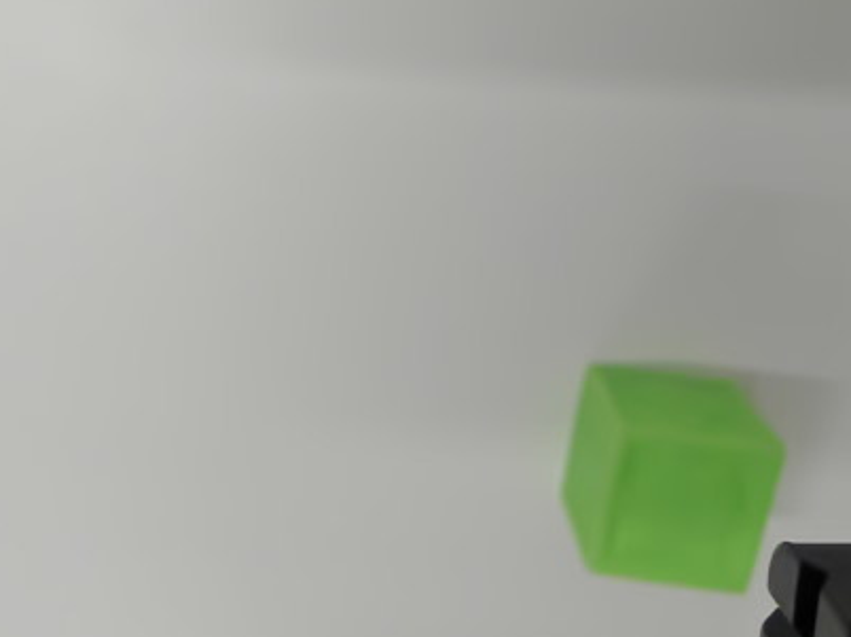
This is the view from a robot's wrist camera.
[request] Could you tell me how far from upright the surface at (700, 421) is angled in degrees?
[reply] 2
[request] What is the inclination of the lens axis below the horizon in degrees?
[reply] 70
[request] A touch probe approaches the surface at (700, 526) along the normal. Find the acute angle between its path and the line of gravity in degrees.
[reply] 1
